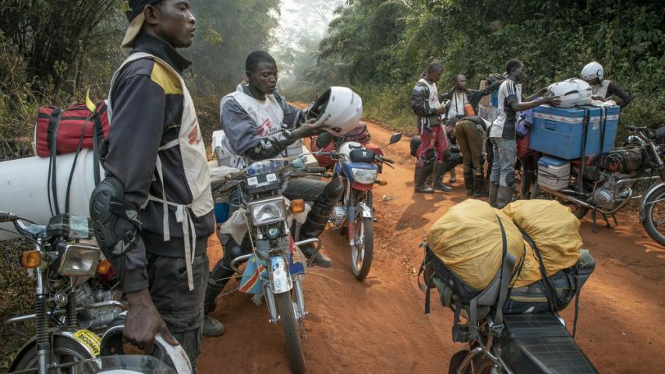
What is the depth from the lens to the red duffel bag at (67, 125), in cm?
204.1
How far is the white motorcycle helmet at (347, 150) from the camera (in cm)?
482.8
